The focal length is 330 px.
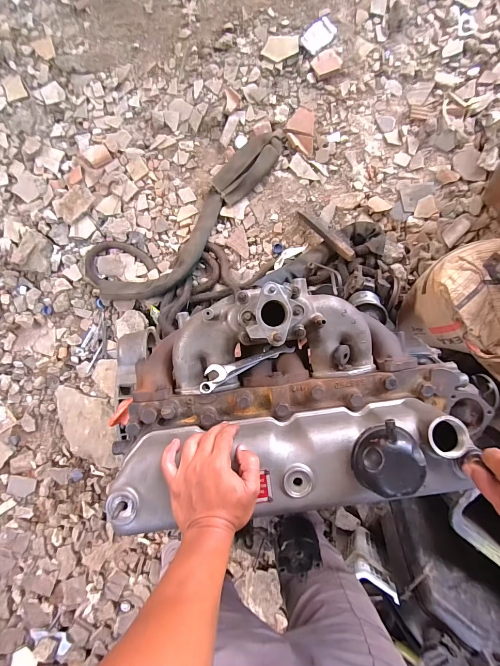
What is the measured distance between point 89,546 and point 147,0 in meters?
1.822

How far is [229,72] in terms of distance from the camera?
1.036 m

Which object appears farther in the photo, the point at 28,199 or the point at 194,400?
the point at 28,199

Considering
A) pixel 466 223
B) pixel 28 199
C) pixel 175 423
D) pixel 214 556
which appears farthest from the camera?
pixel 28 199

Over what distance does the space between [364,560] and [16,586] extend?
1.163 m

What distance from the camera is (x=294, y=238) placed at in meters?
1.041

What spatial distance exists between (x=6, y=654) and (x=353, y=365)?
1.547 metres

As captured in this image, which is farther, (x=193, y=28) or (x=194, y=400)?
(x=193, y=28)

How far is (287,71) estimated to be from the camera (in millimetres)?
1030

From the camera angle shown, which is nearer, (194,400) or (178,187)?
(194,400)

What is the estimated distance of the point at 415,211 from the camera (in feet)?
3.332

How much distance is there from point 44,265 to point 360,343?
3.464 ft

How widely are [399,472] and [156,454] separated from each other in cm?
29.3

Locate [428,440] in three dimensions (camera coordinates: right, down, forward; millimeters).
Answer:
(221, 134, 406)

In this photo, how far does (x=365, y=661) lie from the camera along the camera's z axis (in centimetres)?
45.8

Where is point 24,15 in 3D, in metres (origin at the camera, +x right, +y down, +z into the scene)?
(-0.757, -1.064, 1.097)

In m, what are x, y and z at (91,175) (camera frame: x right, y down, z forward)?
(-0.519, -0.518, 1.073)

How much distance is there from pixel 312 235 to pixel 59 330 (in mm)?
896

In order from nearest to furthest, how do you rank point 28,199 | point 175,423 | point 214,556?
point 214,556
point 175,423
point 28,199

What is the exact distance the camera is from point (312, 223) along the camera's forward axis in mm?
1024

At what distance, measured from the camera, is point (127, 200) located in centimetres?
106.8

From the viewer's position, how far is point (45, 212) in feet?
3.581

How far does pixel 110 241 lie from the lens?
1074 mm
